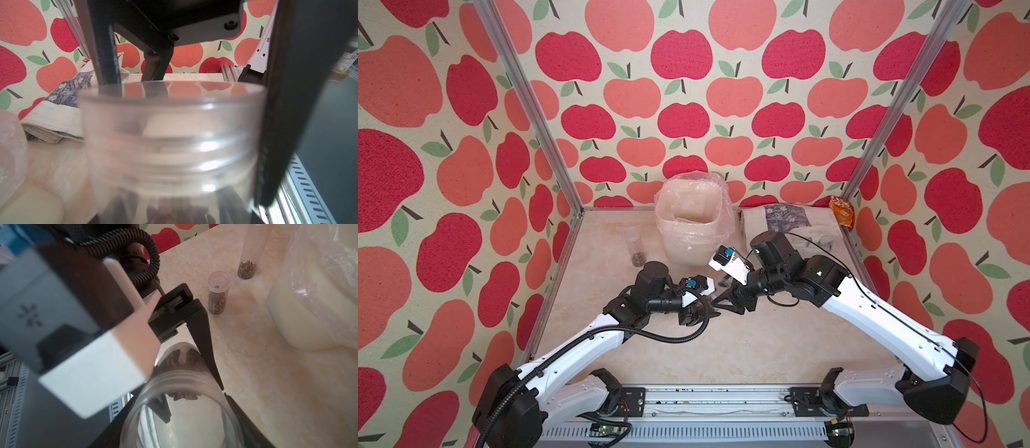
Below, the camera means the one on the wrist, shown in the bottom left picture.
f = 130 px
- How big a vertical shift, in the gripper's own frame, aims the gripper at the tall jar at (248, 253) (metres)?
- The tall jar at (248, 253) is 0.115 m up.
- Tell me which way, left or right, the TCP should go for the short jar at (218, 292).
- I'm going with right.
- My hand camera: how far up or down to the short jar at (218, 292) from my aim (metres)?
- 0.030 m up in the tool frame.
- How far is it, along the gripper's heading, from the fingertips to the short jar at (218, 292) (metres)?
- 0.257 m more.
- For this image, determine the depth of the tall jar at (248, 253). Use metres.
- The tall jar at (248, 253) sits about 0.355 m away.
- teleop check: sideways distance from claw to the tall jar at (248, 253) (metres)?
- Roughly 0.190 m to the right for the tall jar at (248, 253).
